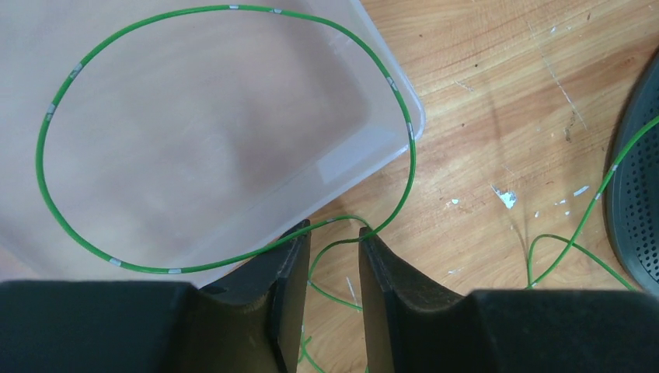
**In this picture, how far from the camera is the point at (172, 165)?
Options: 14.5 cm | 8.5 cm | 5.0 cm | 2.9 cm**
14.5 cm

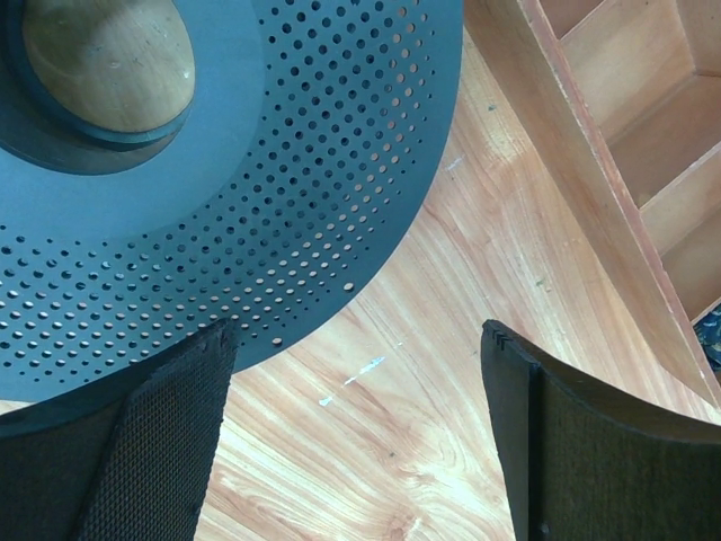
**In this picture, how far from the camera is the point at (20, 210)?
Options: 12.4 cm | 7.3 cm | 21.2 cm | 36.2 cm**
12.4 cm

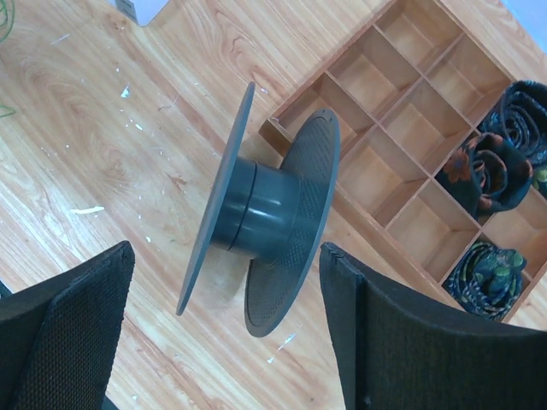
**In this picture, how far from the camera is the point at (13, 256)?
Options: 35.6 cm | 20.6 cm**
35.6 cm

